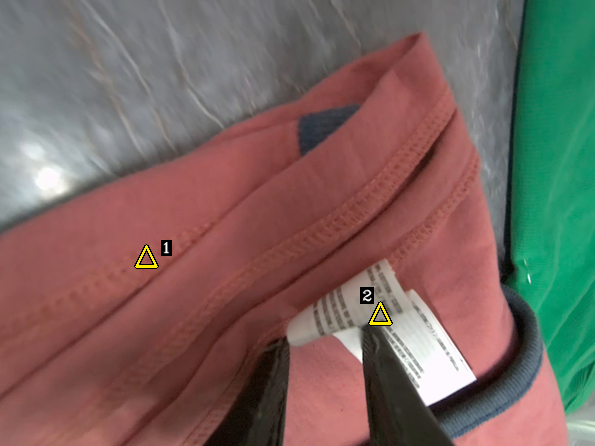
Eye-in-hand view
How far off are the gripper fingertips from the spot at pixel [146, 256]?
Roughly 0.064 m

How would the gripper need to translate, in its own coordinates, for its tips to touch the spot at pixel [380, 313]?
0.016 m right, 0.021 m up, 0.003 m back

